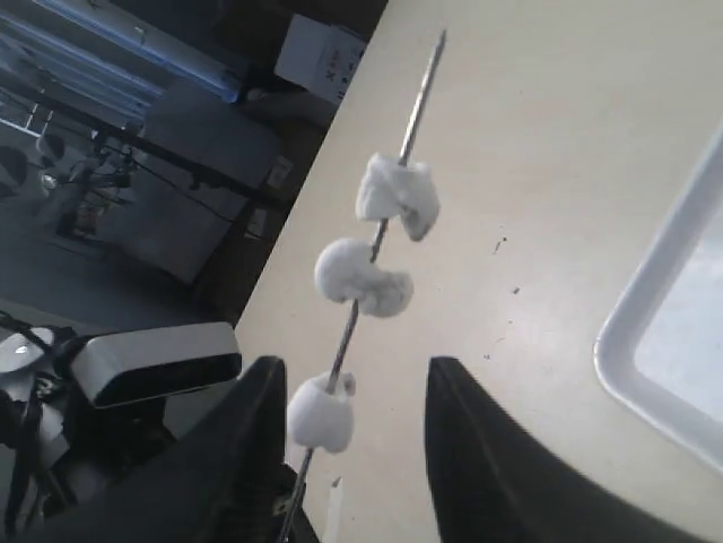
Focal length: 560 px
Q1. From this vantage point, how far off is point 562,29?
A1. 49.0 cm

Q2. Hey, which is nearer the camera, point 436,36 or point 637,147?
A2. point 637,147

Q3. camera to point 687,378 distance pls
A3. 27.9 cm

Q4. Measure point 111,255 to point 562,29, straight line.
A4. 198.6 cm

Q5. What's the camera's distance to point 111,255?
A5. 211.8 cm

